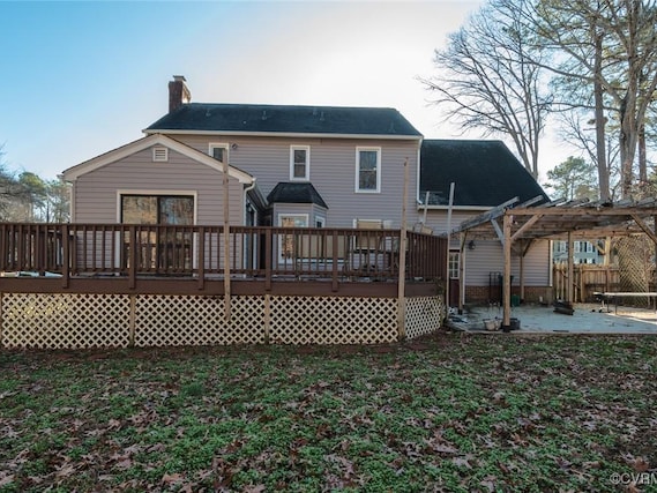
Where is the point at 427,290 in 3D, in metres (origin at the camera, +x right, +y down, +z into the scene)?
(2.20, 0.97, 8.37)

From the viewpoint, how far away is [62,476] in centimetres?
281

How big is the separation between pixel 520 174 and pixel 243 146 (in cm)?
1143

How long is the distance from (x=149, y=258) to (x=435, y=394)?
5.58 metres

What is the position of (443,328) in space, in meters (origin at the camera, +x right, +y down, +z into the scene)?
(2.75, 1.96, 9.00)

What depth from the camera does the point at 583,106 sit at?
18.2 metres

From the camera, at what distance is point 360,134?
44.4 ft

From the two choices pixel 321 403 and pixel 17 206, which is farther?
pixel 17 206

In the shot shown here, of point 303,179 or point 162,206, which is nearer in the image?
point 162,206

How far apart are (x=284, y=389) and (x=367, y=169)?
1060 centimetres

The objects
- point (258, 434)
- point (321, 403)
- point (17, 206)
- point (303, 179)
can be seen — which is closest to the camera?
point (258, 434)

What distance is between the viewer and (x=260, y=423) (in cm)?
368

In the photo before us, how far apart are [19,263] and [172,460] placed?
5.97 m

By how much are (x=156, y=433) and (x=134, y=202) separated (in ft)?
21.8

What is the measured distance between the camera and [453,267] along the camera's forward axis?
14.9 m

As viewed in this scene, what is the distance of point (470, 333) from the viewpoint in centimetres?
831

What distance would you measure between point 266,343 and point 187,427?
3.57 metres

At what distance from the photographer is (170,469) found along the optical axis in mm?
2890

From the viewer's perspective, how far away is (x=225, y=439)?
335 cm

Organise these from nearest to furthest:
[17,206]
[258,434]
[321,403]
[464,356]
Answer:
1. [258,434]
2. [321,403]
3. [464,356]
4. [17,206]

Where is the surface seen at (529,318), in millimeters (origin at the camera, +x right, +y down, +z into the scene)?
(5704, 2036, 10827)

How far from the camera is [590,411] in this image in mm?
4154

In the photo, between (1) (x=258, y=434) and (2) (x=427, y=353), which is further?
(2) (x=427, y=353)
